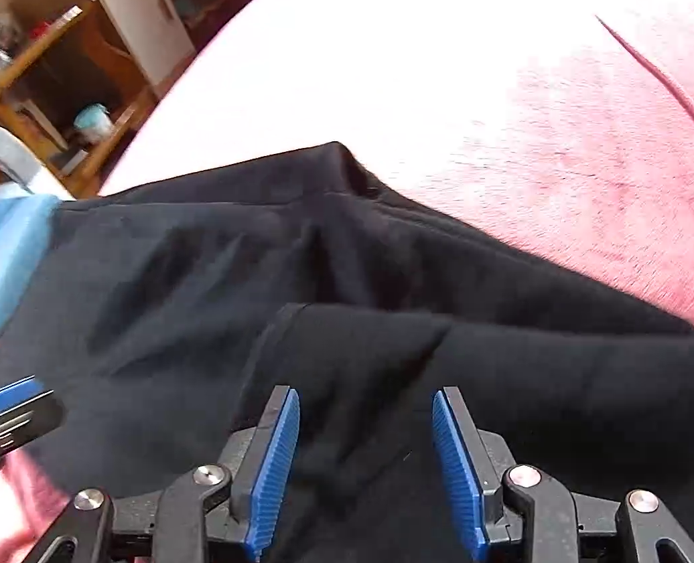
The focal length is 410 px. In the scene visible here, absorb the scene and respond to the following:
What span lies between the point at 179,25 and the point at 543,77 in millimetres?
1525

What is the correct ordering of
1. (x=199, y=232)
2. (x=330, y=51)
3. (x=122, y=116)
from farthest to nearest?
1. (x=122, y=116)
2. (x=330, y=51)
3. (x=199, y=232)

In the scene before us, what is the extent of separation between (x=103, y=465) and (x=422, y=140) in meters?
0.296

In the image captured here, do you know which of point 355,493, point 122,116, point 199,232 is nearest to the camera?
point 355,493

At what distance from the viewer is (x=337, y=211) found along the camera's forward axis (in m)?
0.212

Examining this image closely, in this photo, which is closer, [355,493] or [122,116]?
[355,493]

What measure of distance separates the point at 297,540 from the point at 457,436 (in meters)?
0.111

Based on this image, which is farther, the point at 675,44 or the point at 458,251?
the point at 675,44

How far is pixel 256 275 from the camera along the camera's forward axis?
0.715 ft

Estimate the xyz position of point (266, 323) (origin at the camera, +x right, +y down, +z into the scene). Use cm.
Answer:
(-4.1, 2.1, 20.5)

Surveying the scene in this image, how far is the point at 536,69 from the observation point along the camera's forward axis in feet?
0.948

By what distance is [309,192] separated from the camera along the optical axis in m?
0.224

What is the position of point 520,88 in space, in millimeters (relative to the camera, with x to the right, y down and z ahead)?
(135, -154, 280)

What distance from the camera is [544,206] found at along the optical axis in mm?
221

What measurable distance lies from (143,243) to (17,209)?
2.335ft

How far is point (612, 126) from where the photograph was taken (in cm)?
23.8

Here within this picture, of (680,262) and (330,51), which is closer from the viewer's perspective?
(680,262)

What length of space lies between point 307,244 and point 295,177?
0.142 feet

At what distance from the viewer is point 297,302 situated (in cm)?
20.2

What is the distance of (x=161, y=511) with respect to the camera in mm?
63

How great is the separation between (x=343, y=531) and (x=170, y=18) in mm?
1668

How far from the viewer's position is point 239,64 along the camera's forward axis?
401 mm

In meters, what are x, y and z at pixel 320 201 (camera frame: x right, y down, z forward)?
(-0.014, -0.043, 0.219)
